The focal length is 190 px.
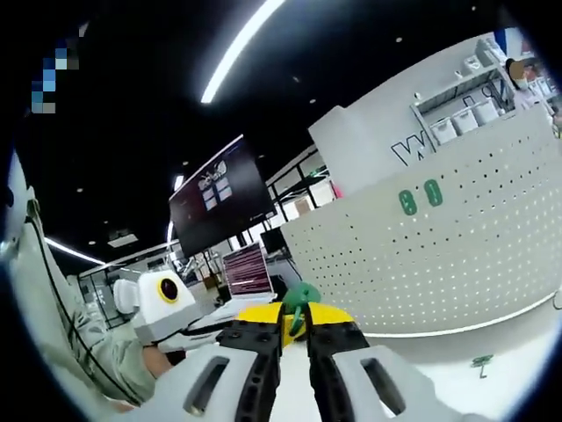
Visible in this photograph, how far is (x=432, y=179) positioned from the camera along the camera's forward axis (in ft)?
0.766

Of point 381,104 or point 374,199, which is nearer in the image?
point 374,199

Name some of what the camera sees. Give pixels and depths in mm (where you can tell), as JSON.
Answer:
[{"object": "green hook assembly", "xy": [299, 300], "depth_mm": 120}, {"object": "white table", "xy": [440, 391]}, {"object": "dark screen", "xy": [219, 207], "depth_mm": 730}, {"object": "laptop", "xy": [248, 272], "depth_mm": 809}, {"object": "pegboard", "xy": [440, 255], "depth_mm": 246}]

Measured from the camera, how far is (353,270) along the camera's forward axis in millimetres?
388

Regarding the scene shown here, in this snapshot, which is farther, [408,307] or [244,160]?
[244,160]

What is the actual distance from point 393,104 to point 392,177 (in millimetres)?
2699

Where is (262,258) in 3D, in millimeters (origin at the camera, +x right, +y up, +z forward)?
(-126, -174, 757)

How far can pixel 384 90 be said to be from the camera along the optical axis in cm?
207.3

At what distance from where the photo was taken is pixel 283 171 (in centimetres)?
460.9

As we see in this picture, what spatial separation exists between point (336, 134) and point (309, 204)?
196.5cm

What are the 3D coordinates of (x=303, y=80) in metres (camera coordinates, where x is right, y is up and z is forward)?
(0.147, 1.799, 1.985)

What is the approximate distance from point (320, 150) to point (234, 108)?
5.079ft

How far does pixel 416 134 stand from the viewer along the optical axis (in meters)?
1.983

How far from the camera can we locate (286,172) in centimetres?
452.3

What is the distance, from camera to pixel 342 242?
1.289 feet

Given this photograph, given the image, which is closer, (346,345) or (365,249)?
(346,345)

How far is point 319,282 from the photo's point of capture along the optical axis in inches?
18.66

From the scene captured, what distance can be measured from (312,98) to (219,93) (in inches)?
53.81
